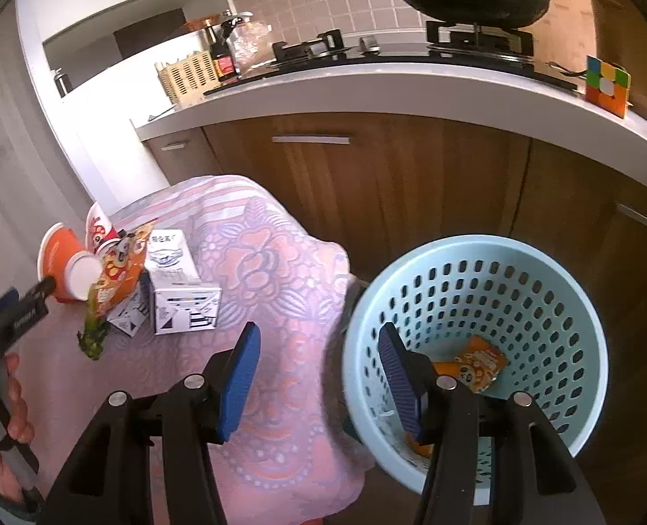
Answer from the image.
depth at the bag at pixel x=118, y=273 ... 0.214m.
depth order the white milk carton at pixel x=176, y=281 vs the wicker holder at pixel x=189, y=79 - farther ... The wicker holder.
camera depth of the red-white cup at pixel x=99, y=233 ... 0.274m.
